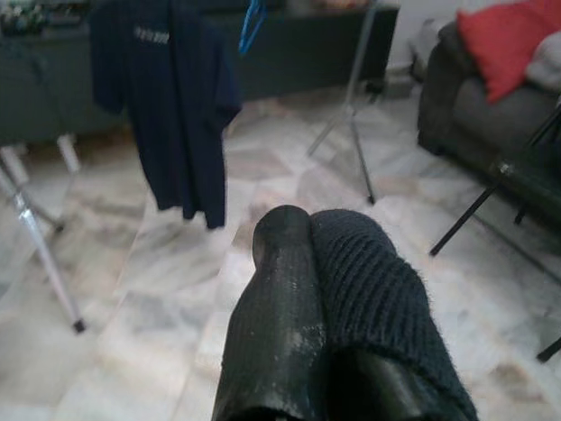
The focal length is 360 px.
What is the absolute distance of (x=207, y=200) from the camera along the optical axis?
3.358 ft

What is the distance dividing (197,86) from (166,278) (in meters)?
0.56

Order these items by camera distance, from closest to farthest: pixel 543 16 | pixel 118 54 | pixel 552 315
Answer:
pixel 118 54 → pixel 552 315 → pixel 543 16

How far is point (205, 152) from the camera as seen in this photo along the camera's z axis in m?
0.95

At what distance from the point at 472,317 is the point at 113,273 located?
1050mm

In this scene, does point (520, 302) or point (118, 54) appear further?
point (520, 302)

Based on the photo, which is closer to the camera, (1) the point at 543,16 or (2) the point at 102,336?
(2) the point at 102,336

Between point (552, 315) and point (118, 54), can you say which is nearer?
point (118, 54)

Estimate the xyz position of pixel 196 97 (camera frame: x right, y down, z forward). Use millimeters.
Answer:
(-202, -270, 877)

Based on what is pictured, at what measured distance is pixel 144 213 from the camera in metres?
1.29

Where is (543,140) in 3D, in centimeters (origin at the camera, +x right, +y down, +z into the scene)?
(75.0, -20.1, 102.8)

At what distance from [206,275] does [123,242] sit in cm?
31.7

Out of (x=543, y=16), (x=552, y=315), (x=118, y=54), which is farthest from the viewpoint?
(x=543, y=16)

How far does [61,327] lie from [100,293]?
4.92 inches

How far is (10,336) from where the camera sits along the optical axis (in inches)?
36.58

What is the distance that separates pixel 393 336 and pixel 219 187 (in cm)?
95.5

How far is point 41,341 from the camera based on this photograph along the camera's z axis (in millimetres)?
921

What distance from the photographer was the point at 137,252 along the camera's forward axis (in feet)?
3.79

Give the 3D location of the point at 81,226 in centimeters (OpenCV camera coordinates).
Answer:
(-67.1, 5.5, 123.2)

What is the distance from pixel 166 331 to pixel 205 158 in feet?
1.52

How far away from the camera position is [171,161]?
3.193 feet

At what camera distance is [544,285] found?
1.11 m

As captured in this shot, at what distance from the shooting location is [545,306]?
1054mm
